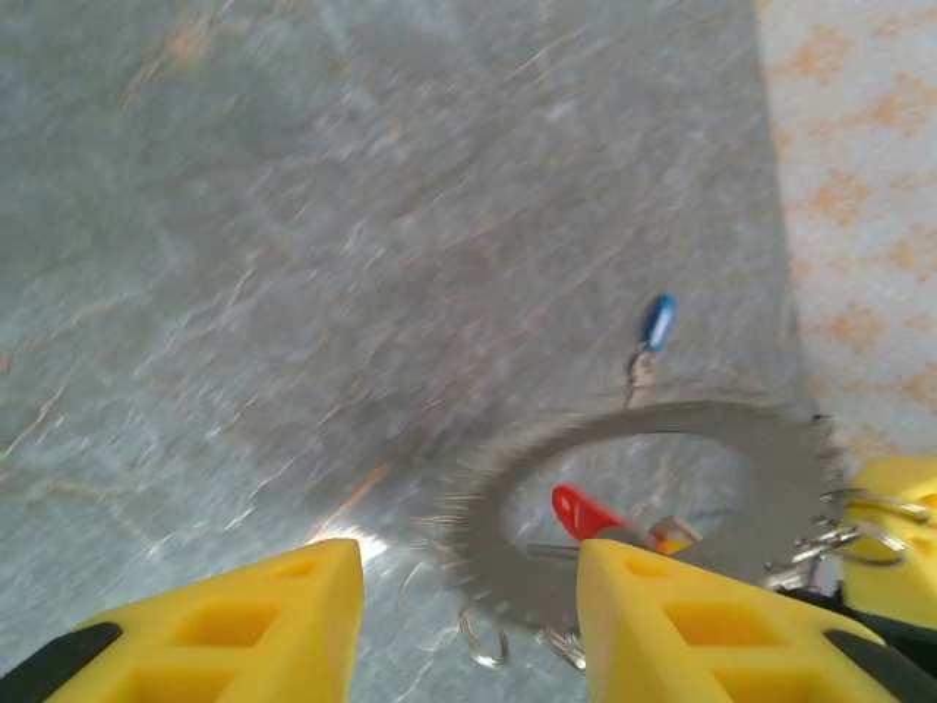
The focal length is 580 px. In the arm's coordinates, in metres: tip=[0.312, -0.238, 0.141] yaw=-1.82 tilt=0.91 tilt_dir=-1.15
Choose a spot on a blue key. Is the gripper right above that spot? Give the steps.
Blue key: pixel (661, 320)
Going straight down, the gripper lands at: (188, 480)
Gap right in the image ~ 0.298 m
Gap up in the image ~ 0.073 m
Image right, in the arm's axes = (cos(yaw), sin(yaw)) = (cos(-1.82), sin(-1.82)) = (-0.247, -0.969)
Image up, in the arm's axes = (-sin(yaw), cos(yaw)) = (0.969, -0.247)
Move = gap right * image right + gap up * image up = 0.298 * (-0.247, -0.969) + 0.073 * (0.969, -0.247) = (-0.003, -0.307) m
New position = tip + move = (0.312, -0.238) + (-0.003, -0.307) = (0.309, -0.545) m
Length of the move = sqrt((-0.003)**2 + (-0.307)**2) = 0.307 m
Lined up (within 0.02 m)? 0.307 >= 0.02, so no
